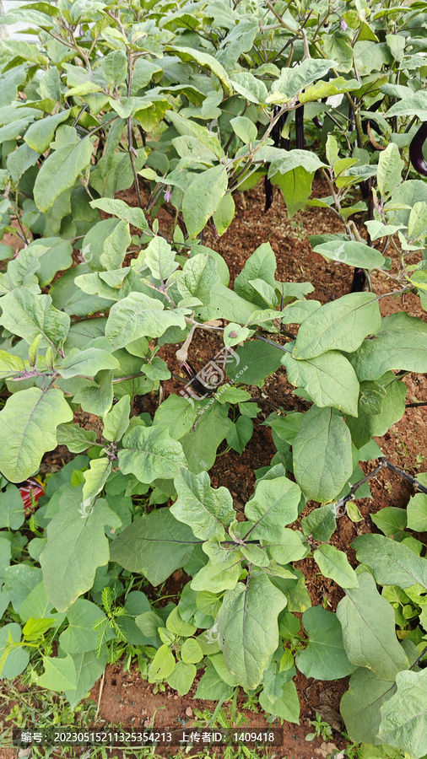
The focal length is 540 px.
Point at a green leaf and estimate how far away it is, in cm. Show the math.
Location: (250, 627)
Edges: (242, 686), (256, 570)
Size in pixels = sqrt((256 - 242)**2 + (686 - 570)**2) = 117 px
Actual size ~ 14.5 cm
Distance from the camera = focal length * actual size / size in pixels = 540 * 14.5 / 117 = 66.9 cm
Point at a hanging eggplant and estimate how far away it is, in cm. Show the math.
Location: (277, 144)
Edges: (266, 212), (279, 106)
Size in pixels = sqrt((279 - 266)**2 + (212 - 106)**2) = 107 px
Actual size ~ 23.7 cm
Distance from the camera = focal length * actual size / size in pixels = 540 * 23.7 / 107 = 119.6 cm
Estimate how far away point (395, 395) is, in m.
0.801
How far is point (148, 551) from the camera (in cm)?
86.1
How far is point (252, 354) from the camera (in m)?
0.873
